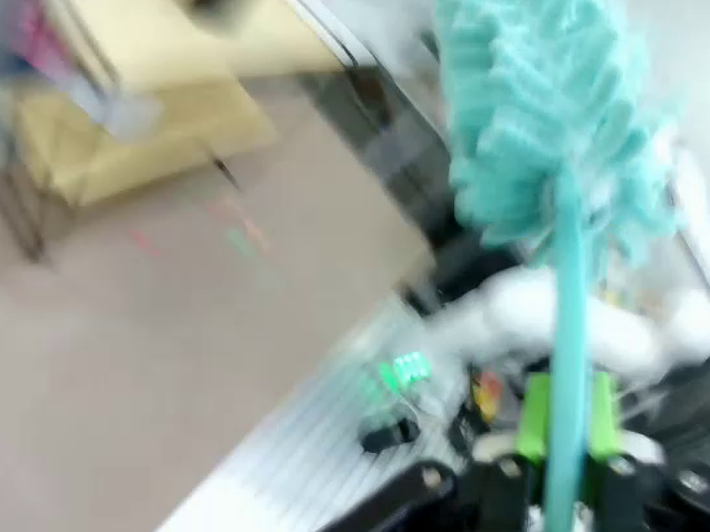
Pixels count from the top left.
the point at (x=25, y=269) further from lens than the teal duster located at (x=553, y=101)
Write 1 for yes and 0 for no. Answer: 1
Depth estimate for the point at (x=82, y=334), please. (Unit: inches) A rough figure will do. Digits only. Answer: 23
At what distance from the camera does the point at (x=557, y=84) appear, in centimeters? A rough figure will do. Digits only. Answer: 14
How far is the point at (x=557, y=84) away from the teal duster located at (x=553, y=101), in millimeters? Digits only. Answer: 7
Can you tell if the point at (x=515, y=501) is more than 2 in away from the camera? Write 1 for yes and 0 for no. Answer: 1
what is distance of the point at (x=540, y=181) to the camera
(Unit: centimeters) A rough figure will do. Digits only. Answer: 16
